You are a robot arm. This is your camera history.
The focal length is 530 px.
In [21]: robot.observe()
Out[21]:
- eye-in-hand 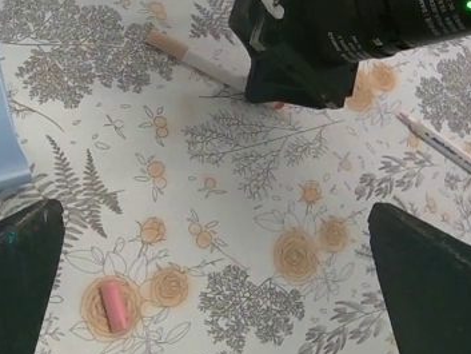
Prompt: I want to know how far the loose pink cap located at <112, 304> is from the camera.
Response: ~33.1 cm.

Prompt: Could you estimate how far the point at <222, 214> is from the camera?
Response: ~38.9 cm.

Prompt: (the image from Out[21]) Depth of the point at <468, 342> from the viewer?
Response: ~9.4 cm.

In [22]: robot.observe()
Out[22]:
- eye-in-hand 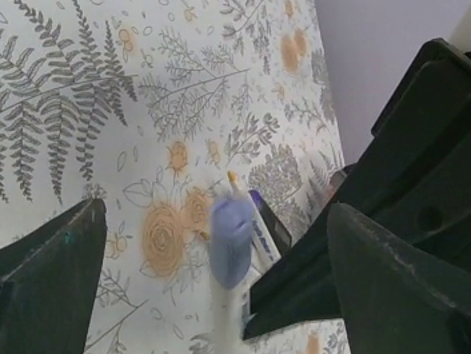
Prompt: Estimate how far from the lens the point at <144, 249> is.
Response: ~30.3 cm.

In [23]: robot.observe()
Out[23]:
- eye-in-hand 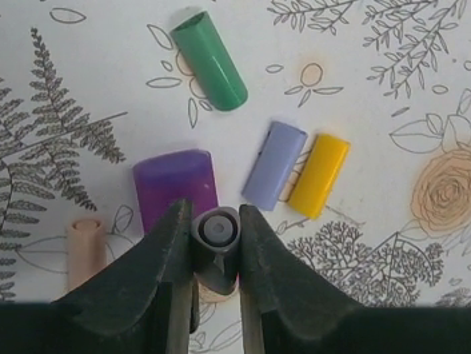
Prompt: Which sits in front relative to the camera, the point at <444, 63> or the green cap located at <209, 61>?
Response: The green cap located at <209, 61>.

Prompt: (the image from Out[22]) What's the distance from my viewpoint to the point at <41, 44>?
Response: ~25.0 cm.

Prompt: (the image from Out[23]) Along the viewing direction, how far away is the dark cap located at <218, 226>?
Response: ~12.4 cm.

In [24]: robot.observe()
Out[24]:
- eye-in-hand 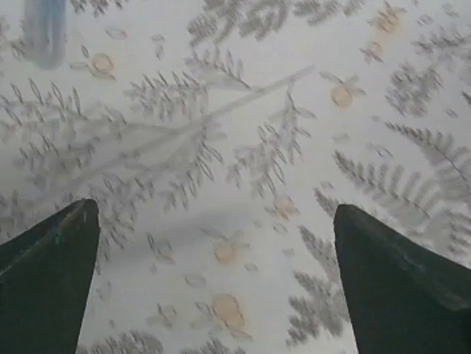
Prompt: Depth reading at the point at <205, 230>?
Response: ~23.0 cm.

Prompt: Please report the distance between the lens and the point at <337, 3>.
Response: ~23.7 cm.

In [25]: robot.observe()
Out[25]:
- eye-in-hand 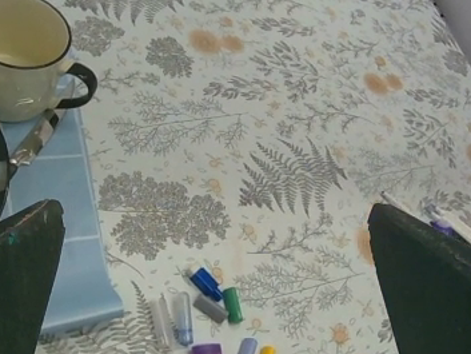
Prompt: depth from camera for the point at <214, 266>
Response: ~49.6 cm.

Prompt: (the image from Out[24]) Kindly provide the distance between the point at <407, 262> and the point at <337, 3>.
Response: ~16.8 cm.

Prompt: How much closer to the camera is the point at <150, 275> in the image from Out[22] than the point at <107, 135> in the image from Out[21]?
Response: 5.9 cm.

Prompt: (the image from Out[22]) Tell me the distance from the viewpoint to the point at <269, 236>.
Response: ~41.0 cm.

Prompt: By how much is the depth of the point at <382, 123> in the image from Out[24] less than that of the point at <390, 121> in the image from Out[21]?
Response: 24.8 cm.

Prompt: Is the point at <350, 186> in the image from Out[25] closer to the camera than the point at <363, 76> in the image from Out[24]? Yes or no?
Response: No.

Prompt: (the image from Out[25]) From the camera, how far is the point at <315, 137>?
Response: ~64.1 cm.

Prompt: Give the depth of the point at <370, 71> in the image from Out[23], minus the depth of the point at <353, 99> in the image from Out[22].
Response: -47.5 cm.

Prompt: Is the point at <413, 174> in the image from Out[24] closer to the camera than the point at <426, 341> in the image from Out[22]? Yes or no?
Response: No.

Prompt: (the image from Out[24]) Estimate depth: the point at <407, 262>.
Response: ~9.9 cm.

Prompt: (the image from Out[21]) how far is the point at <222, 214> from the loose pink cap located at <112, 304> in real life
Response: ~10.4 cm.

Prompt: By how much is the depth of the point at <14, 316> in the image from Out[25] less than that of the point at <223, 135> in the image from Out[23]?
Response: 6.4 cm.

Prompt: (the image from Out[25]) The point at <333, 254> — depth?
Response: ~56.3 cm.

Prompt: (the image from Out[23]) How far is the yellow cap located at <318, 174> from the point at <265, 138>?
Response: ~2.4 cm.

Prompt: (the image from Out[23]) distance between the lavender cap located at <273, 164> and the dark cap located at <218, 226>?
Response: ~6.6 cm.

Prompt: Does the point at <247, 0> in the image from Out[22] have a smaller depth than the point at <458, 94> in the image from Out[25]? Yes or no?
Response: Yes.

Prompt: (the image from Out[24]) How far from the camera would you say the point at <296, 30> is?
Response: ~23.3 cm.

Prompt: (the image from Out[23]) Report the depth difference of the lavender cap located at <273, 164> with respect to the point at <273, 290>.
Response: ~10.0 cm.

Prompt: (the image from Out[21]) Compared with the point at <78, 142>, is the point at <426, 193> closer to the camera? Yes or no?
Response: No.

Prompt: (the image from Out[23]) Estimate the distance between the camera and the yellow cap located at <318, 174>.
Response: ~19.1 cm.

